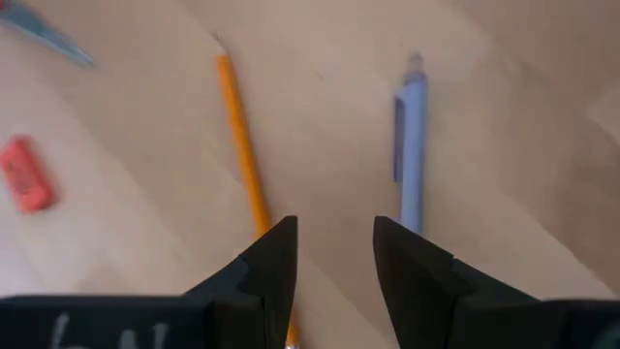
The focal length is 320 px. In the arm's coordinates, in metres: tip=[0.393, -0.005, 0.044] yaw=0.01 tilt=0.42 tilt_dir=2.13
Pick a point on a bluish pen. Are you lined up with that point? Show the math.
Bluish pen: at (409, 145)
Where the gripper would land: (355, 209)
Offset right in the picture ≈ 0.026 m
Offset up in the picture ≈ 0.033 m
Picture right, in the arm's axes = (cos(yaw), sin(yaw)) = (cos(0.01), sin(0.01)) = (1.000, 0.010)
Picture up, in the arm's axes = (-sin(yaw), cos(yaw)) = (-0.010, 1.000)
Move = offset right × picture right + offset up × picture up = 0.026 × (1.000, 0.010) + 0.033 × (-0.010, 1.000) = (0.026, 0.033) m
New position = tip + move = (0.393, -0.005) + (0.026, 0.033) = (0.419, 0.028) m
Length of the move = √(0.026² + 0.033²) = 0.042 m
Lined up (within 0.02 m)? 0.042 ≥ 0.02, so no
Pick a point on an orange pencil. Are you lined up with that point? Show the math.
Orange pencil: at (242, 145)
Where the gripper would land: (355, 209)
Offset right in the picture ≈ -0.061 m
Offset up in the picture ≈ 0.034 m
Picture right, in the arm's axes = (cos(yaw), sin(yaw)) = (cos(0.01), sin(0.01)) = (1.000, 0.010)
Picture up, in the arm's axes = (-sin(yaw), cos(yaw)) = (-0.010, 1.000)
Move = offset right × picture right + offset up × picture up = -0.061 × (1.000, 0.010) + 0.034 × (-0.010, 1.000) = (-0.061, 0.033) m
New position = tip + move = (0.393, -0.005) + (-0.061, 0.033) = (0.332, 0.028) m
Length of the move = √((-0.061)² + 0.033²) = 0.069 m
Lined up (within 0.02 m)? 0.069 ≥ 0.02, so no
